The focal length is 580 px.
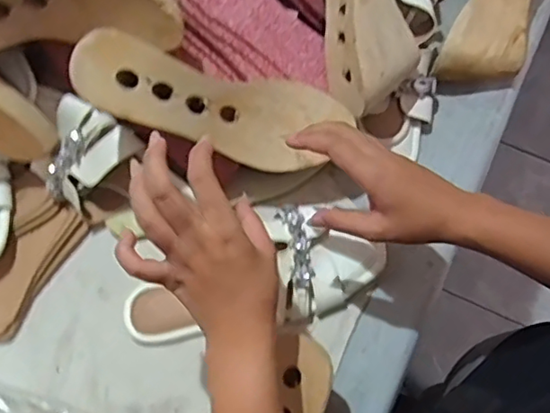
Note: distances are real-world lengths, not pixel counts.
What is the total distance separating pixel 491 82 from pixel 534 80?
939 millimetres

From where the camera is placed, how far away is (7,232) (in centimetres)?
57.5

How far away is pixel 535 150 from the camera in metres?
1.381

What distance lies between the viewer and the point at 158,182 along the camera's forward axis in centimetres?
36.5

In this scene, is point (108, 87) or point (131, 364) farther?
point (131, 364)

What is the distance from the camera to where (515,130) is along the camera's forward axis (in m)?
1.392

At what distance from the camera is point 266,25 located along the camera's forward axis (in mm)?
542

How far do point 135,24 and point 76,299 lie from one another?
257 millimetres

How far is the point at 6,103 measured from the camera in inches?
20.00

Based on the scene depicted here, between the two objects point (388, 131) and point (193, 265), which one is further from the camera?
point (388, 131)

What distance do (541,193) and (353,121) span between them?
1039 mm

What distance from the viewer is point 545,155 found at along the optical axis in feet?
4.513

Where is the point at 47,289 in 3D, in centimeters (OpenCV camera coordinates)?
(-21.3, 7.9, 57.1)

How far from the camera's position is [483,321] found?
1.223 m

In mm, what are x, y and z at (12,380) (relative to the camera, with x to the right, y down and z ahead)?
(-233, 156, 540)

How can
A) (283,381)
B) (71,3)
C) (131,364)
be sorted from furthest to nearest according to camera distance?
(131,364) → (71,3) → (283,381)

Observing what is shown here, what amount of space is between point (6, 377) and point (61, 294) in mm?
84

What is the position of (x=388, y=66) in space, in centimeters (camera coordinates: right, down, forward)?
(10.3, -12.5, 51.7)

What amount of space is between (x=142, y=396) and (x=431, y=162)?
35.9 cm

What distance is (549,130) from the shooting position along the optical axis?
138.4 centimetres

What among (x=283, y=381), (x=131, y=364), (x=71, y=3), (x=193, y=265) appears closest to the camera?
(x=193, y=265)

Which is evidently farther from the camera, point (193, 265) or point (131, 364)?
point (131, 364)

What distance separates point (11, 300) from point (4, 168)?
0.127m
